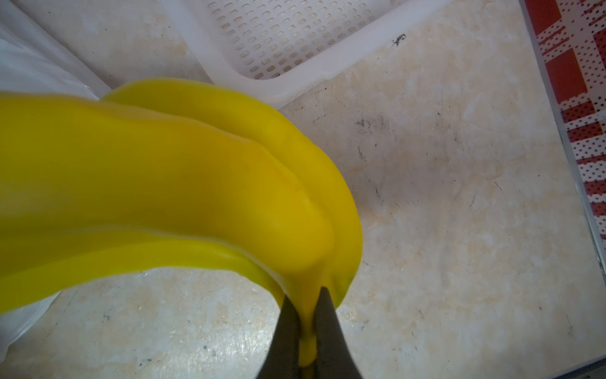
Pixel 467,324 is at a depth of 9.3 in.
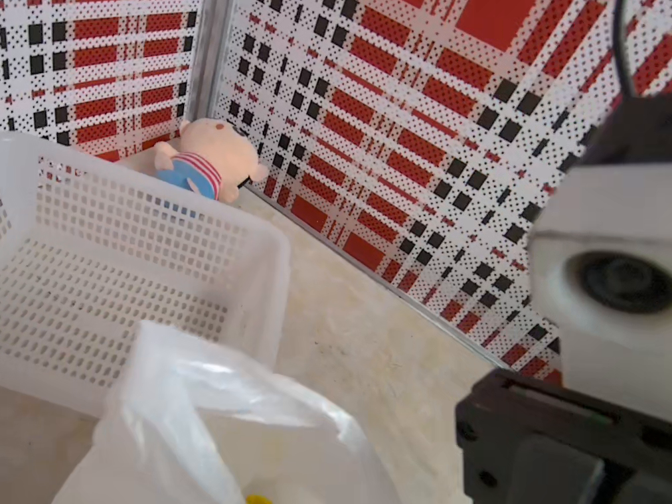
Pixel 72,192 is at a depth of 18.9 in.
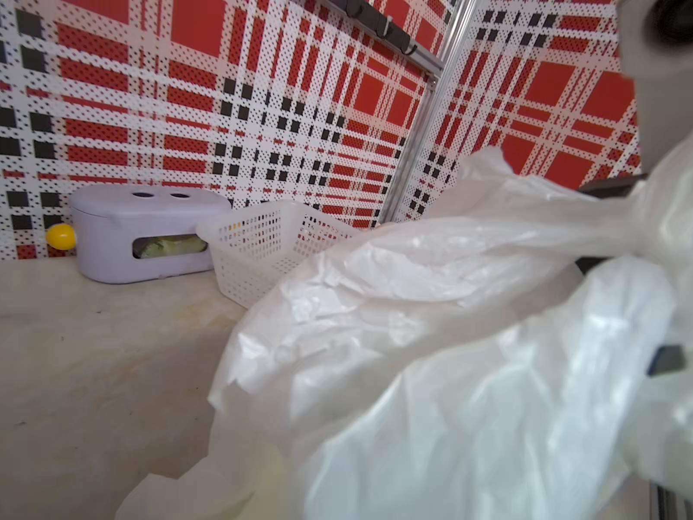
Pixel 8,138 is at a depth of 14.5 in.
